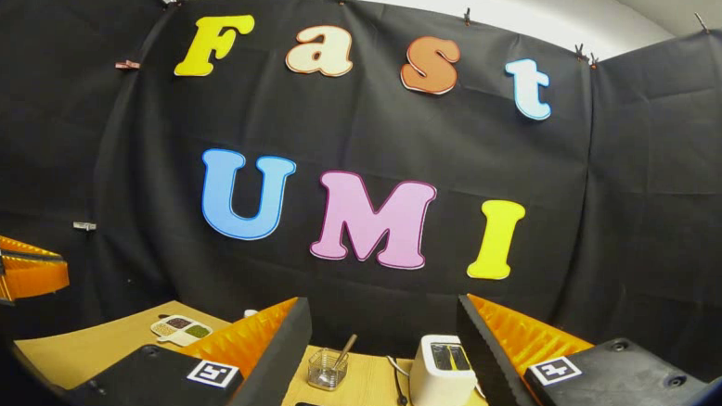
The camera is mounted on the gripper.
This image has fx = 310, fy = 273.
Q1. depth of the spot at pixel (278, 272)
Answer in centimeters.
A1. 96.5 cm.

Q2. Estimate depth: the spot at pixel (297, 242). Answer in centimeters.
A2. 96.5 cm.

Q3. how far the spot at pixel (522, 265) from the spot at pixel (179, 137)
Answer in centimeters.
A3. 133.6 cm.

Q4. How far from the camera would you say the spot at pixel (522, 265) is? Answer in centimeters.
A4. 92.8 cm.

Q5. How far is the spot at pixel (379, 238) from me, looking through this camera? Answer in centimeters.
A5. 95.7 cm.

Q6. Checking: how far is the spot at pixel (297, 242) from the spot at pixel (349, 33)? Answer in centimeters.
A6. 89.8 cm.

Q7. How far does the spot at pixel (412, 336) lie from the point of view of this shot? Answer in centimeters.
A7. 94.6 cm.

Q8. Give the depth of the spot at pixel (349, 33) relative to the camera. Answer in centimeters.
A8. 98.0 cm.

